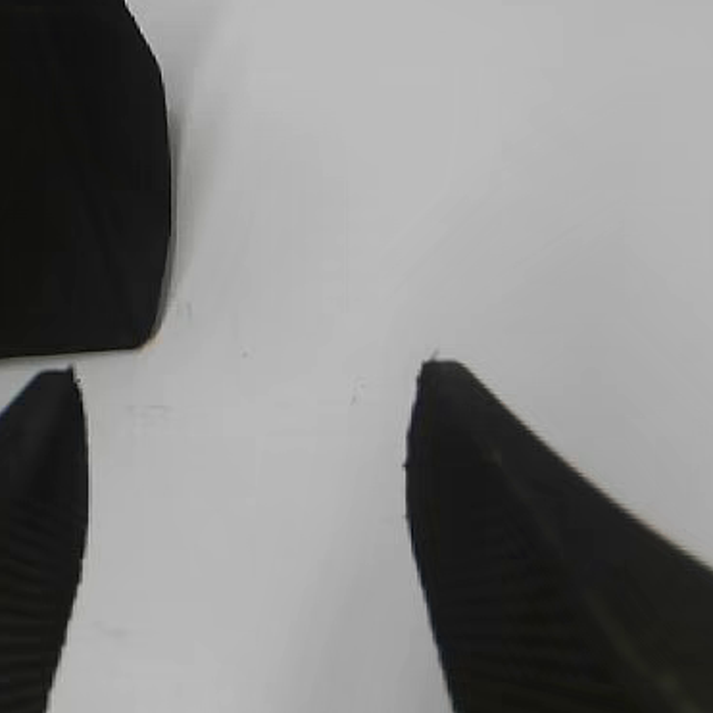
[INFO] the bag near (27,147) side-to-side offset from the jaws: left 8 centimetres
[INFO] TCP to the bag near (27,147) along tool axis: 26 centimetres
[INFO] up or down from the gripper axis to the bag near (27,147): down
